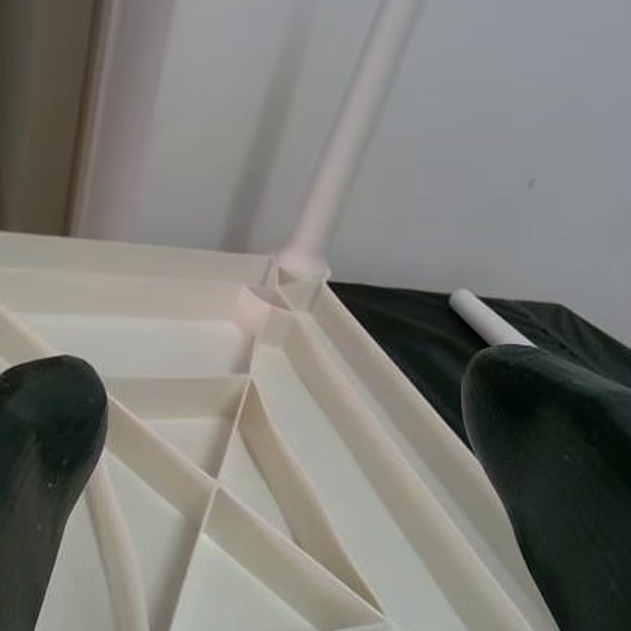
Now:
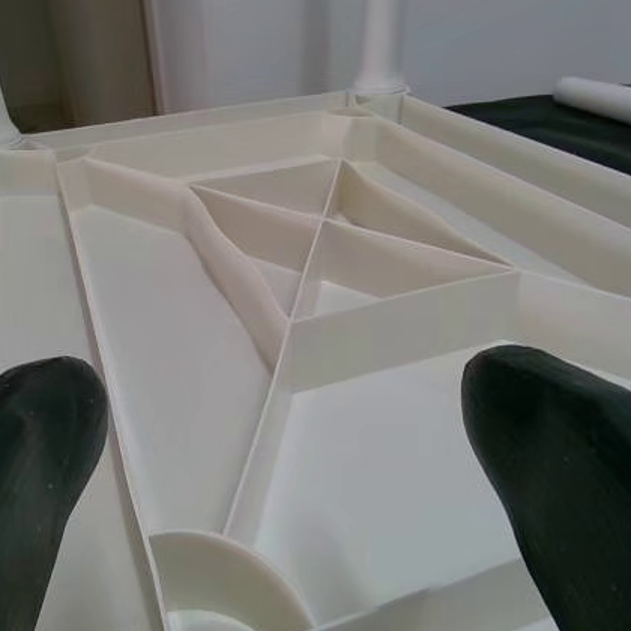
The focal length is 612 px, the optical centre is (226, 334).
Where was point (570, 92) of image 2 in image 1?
[462, 306]
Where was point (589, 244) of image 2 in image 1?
[455, 561]
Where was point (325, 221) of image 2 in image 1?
[219, 488]
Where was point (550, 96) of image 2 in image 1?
[446, 298]
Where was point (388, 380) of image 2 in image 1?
out of view
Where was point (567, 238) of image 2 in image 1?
[437, 544]
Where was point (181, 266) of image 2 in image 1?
hidden
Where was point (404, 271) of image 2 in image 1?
[286, 573]
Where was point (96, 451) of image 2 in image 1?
on the gripper
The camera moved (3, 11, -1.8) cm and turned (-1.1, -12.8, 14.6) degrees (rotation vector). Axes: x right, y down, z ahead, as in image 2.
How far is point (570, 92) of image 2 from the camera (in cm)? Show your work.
In image 1: (462, 306)
Lens distortion: small
With the camera's turn undone = (462, 306) rotated by (1.1, 12.8, -14.6) degrees = (617, 206)
Shift in y = 206 - 92 = 114 px
Pixels from centre = 206 - 334 = -128 px
Depth = (focal length · move down - pixels from centre · move ahead) / shift = (612 · 11 - (-128) · (-1.8)) / 114 = (6732 - 230.4) / 114 = 6501.6 / 114 = 57.0 cm
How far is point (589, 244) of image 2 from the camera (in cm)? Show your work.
In image 1: (455, 561)
Lens distortion: small
With the camera's turn undone = (455, 561) rotated by (1.1, 12.8, -14.6) degrees = (683, 485)
Shift in y = 485 - 244 = 241 px
Pixels from centre = 485 - 334 = 151 px
Depth = (focal length · move down - pixels from centre · move ahead) / shift = (612 · 11 - 151 · (-1.8)) / 241 = (6732 - (-271.8)) / 241 = 7003.8 / 241 = 29.1 cm
